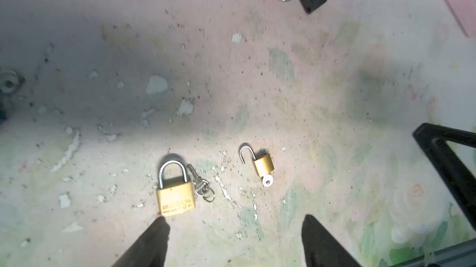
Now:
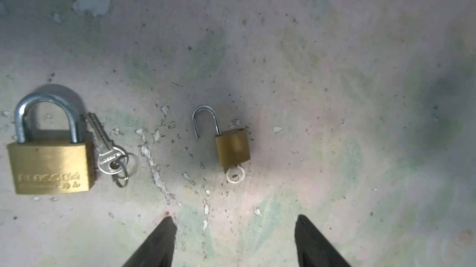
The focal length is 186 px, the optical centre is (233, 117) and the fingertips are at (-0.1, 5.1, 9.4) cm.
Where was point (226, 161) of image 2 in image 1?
[261, 173]
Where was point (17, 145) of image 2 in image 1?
[160, 190]
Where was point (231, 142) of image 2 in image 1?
[262, 161]
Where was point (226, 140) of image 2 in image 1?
[259, 161]
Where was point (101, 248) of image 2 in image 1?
[200, 246]
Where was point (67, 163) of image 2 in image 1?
[183, 194]
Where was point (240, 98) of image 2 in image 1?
[261, 137]
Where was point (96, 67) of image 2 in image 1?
[189, 139]
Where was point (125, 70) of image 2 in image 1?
[203, 137]
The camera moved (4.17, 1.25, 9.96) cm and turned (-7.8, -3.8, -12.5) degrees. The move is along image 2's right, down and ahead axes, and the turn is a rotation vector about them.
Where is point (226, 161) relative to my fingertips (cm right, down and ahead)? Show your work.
Match in image 1: (261, 173)
Lens distortion: small
Without the rotation = (261, 173) rotated by (7.8, 3.8, 12.5) degrees = (263, 153)
Parallax in x = 263 - 226 = 37 px
Pixels from centre = 263 - 233 = 30 px
Depth = (focal length * move right - pixels from centre * move ahead) / parallax = (186 * 4.17 - 30 * 9.96) / 37 = (775.62 - 298.8) / 37 = 476.82 / 37 = 12.9 cm
Right of the camera ~ -0.5 cm
Down from the camera ~ 2.8 cm
Offset = (right, down, depth) - fingertips = (-0.5, 2.8, 12.9) - (-0.1, 5.1, 9.4) = (-0.4, -2.3, 3.5) cm
Would closing now pinch that exact spot? no
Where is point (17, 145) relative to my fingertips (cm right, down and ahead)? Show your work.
Match in image 1: (160, 190)
Lens distortion: small
Without the rotation = (160, 190) rotated by (7.8, 3.8, 12.5) degrees = (166, 146)
Parallax in x = 166 - 17 = 149 px
Pixels from centre = 166 - 233 = -67 px
Depth = (focal length * move right - pixels from centre * move ahead) / parallax = (186 * 4.17 - (-67) * 9.96) / 149 = (775.62 - (-667.32)) / 149 = 1442.94 / 149 = 9.7 cm
Right of the camera ~ -11.3 cm
Down from the camera ~ 1.3 cm
Offset = (right, down, depth) - fingertips = (-11.3, 1.3, 9.7) - (-0.1, 5.1, 9.4) = (-11.2, -3.8, 0.3) cm
Would closing now pinch that exact spot? no
